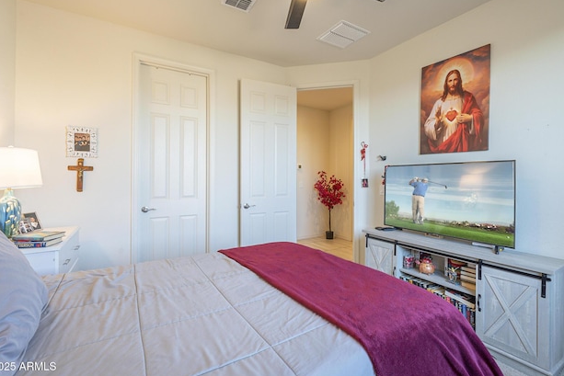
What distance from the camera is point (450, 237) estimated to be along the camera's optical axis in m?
2.33

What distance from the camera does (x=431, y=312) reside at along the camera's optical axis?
3.57 feet

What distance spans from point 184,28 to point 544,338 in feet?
12.1

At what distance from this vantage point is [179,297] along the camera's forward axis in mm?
1197

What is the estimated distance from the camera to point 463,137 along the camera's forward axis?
240 centimetres

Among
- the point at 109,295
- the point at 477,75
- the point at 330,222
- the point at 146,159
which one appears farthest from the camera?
the point at 330,222

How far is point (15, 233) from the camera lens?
181 centimetres

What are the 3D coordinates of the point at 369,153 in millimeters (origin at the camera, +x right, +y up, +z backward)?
(1061, 423, -3303)

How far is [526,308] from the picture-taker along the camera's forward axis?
67.1 inches

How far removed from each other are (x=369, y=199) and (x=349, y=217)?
6.86 feet

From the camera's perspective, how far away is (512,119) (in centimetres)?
211

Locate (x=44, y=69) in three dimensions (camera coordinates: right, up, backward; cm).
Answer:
(-203, 102, -236)

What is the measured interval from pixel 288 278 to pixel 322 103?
4.44 metres

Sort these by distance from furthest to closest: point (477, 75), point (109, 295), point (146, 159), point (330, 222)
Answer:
point (330, 222) → point (146, 159) → point (477, 75) → point (109, 295)

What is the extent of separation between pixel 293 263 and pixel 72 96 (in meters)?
2.46

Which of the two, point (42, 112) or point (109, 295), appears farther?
point (42, 112)

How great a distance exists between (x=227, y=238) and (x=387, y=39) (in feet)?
9.17

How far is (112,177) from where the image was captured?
262 cm

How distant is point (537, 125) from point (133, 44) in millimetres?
3539

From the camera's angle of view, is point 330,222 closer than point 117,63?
No

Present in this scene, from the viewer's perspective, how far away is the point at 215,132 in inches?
123

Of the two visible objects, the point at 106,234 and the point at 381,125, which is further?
the point at 381,125

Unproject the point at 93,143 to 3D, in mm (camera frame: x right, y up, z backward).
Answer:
(-1739, 408, -2539)
